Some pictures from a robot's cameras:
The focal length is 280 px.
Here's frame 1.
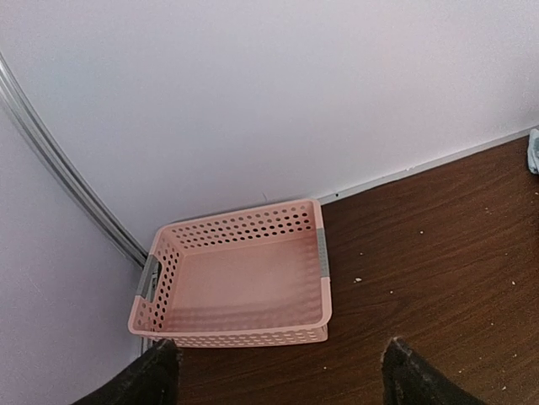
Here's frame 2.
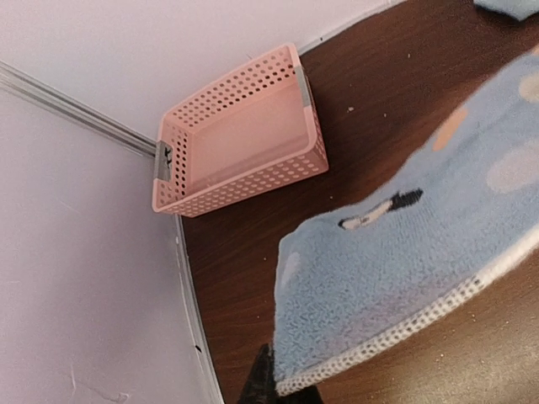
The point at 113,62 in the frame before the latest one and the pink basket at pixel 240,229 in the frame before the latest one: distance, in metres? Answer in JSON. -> {"value_m": 0.345}
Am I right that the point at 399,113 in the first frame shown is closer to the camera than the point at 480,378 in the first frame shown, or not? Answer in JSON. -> {"value": false}
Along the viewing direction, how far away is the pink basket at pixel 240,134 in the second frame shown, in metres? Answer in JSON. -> {"value_m": 0.495}
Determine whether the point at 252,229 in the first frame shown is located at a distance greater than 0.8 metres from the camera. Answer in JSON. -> {"value": false}
